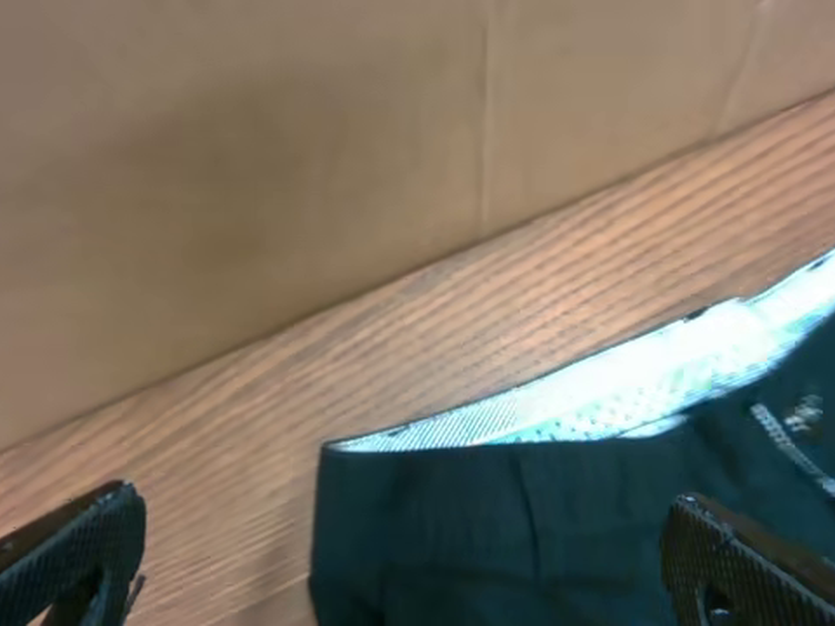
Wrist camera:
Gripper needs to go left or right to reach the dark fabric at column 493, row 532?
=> Right
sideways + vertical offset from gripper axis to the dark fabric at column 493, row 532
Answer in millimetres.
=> Right: 38 mm / down: 122 mm
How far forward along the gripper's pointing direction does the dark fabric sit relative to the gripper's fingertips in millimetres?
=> 109 mm
